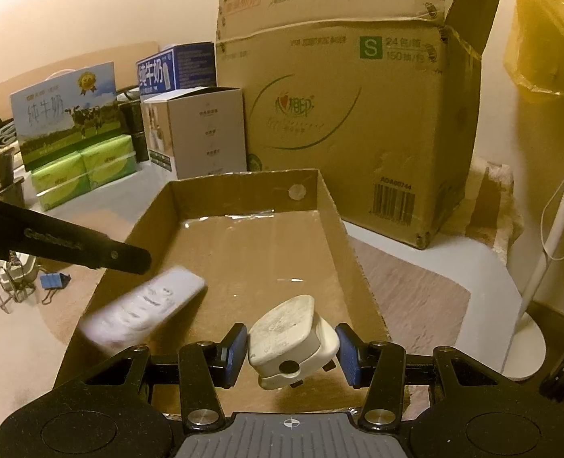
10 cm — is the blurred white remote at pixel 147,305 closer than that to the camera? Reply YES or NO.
NO
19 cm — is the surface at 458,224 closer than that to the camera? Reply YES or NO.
NO
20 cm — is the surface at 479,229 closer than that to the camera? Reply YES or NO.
NO
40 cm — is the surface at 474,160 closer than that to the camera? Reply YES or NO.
NO
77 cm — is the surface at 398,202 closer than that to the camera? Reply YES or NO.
YES
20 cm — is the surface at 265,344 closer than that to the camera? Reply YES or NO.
YES
